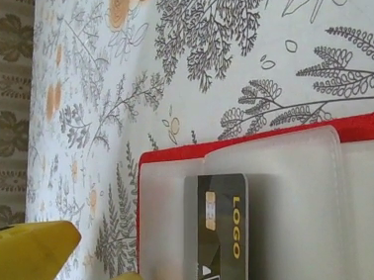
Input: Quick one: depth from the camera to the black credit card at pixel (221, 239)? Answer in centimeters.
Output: 10.7 centimeters
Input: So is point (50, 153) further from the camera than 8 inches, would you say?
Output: yes
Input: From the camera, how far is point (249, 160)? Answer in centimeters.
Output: 10.4 centimeters
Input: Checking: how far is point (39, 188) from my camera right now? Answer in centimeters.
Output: 46.6 centimeters
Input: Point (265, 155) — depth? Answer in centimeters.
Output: 9.9 centimeters
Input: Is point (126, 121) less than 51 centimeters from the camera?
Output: yes
